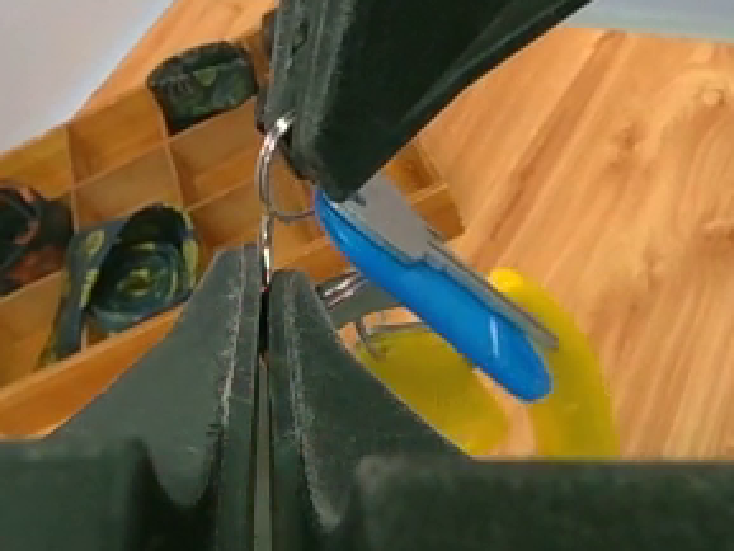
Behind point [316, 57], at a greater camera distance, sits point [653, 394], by 43.1 cm.
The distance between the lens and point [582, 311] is 61.2 cm.
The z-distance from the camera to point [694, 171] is 64.4 cm.
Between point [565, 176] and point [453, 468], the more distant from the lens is point [565, 176].
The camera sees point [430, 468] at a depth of 3.6 cm.
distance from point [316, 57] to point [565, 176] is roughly 56.0 cm
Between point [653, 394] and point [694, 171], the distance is 16.0 cm.
